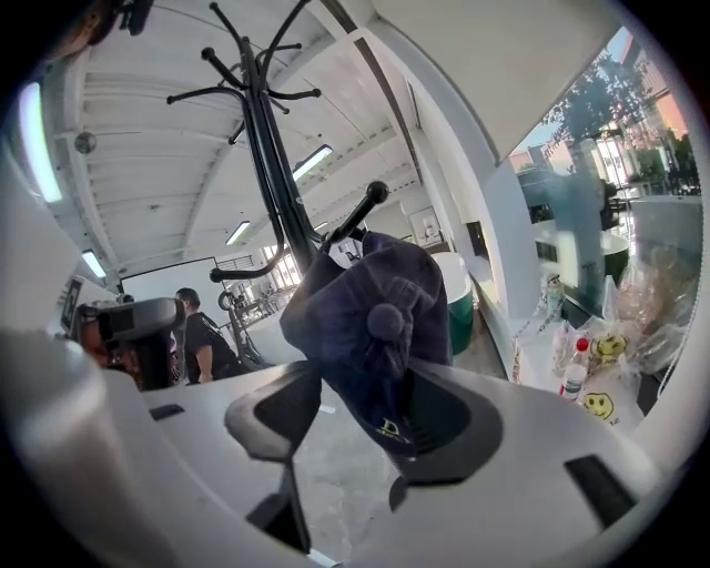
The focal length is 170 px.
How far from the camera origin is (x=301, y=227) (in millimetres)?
224

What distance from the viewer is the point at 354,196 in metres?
4.38

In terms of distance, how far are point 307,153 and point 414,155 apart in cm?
234.7

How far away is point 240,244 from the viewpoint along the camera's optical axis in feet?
13.72

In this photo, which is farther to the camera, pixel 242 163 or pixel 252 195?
pixel 252 195

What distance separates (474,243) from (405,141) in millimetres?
2249

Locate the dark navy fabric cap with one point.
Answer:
(372, 298)

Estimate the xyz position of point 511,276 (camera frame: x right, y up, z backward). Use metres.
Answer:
(0.772, 0.017, -0.657)

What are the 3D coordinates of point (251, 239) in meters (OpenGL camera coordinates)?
(-2.994, 1.170, -4.226)

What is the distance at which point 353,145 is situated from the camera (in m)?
2.60

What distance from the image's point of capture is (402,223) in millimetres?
4749

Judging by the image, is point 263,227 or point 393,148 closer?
point 393,148

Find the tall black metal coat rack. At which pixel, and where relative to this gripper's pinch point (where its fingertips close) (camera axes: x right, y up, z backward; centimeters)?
(271, 166), offset (-12.3, 22.5, -10.3)

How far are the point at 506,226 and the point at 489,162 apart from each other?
0.31m

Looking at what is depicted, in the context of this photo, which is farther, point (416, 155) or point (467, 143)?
point (416, 155)

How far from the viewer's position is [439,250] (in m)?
2.41

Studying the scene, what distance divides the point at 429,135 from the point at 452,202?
97.9cm

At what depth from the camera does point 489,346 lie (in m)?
1.09

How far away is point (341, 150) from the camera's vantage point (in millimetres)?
2612
